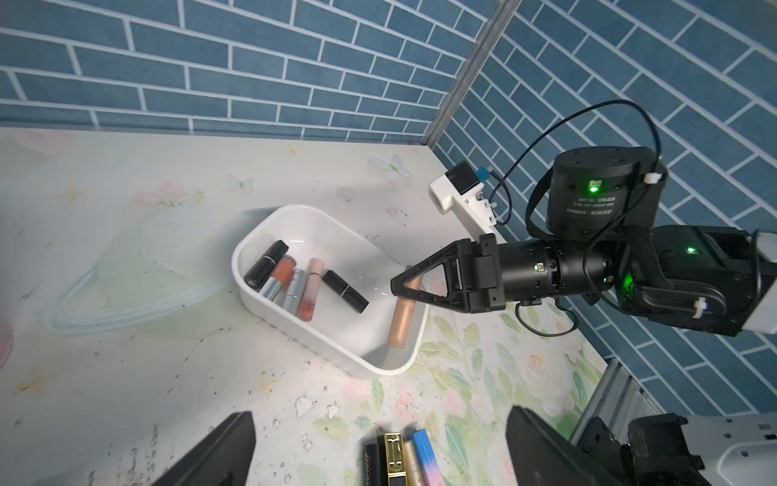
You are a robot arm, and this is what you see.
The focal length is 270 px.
Can you tell me the distance from the gripper's fingers to the storage box at (320, 337) (millimetres)?
Answer:
216mm
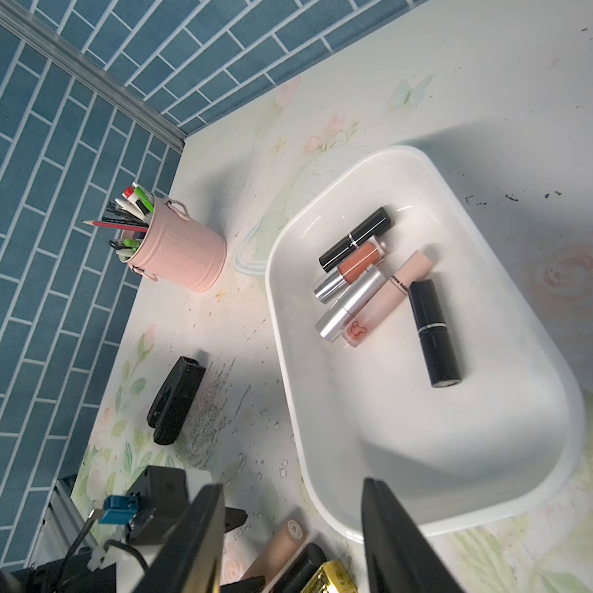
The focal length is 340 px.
Can you tell me the distance from the gripper's fingers to the white storage box at (449, 434) (millimetres)?
Answer:
188mm
